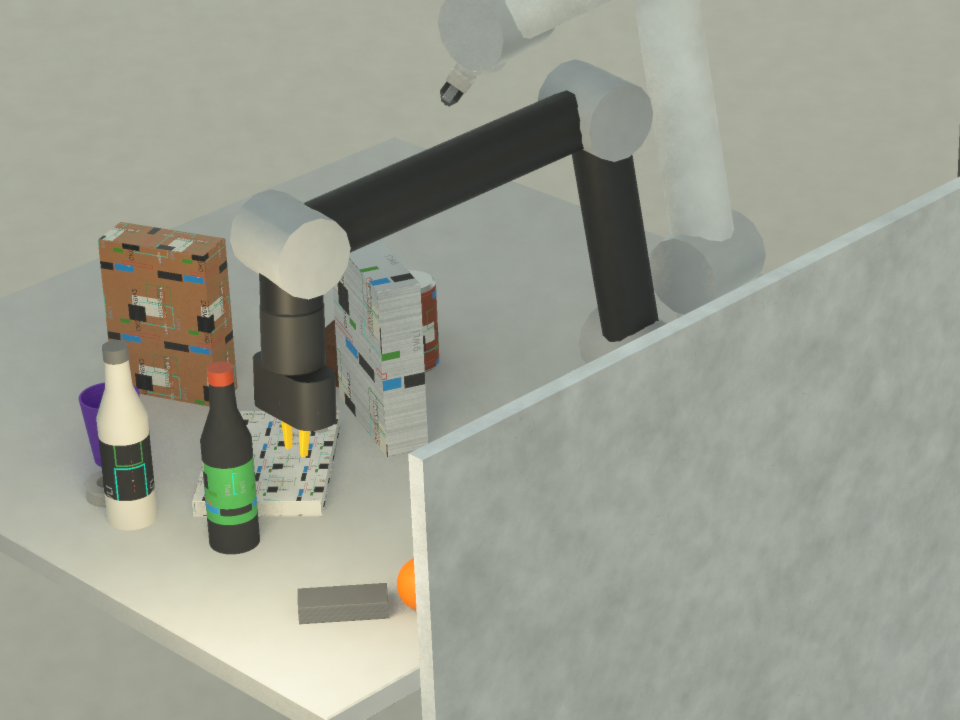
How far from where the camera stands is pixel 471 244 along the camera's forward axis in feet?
13.68

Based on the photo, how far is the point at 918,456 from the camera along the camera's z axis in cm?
345.2

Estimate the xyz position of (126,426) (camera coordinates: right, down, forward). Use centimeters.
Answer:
(-41.3, 7.8, 342.6)

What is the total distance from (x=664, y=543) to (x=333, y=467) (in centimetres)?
60.1

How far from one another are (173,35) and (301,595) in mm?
4448

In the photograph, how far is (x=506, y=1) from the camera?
3642 mm

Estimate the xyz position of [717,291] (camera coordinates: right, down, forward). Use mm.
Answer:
(295, -85, 3645)

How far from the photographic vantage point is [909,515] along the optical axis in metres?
3.48

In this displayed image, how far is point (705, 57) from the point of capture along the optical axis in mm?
3593

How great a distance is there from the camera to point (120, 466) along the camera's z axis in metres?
3.45

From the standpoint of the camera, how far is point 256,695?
10.518ft

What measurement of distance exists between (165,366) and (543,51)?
3745 mm

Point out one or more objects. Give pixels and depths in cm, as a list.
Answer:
- bottle [228,468]: 337.7 cm
- block [343,603]: 328.4 cm

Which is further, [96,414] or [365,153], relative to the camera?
[365,153]

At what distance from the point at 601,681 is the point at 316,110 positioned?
13.423 feet

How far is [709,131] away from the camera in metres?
3.61

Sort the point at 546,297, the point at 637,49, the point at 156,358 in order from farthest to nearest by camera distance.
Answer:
the point at 637,49 > the point at 546,297 > the point at 156,358

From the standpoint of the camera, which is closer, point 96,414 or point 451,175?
point 451,175
